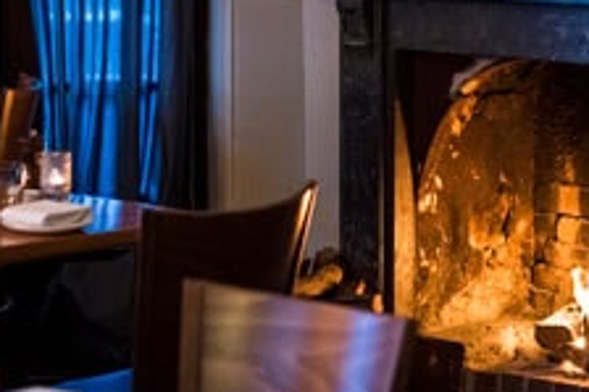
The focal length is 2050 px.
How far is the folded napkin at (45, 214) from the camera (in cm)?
405.9
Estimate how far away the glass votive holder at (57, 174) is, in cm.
426.6
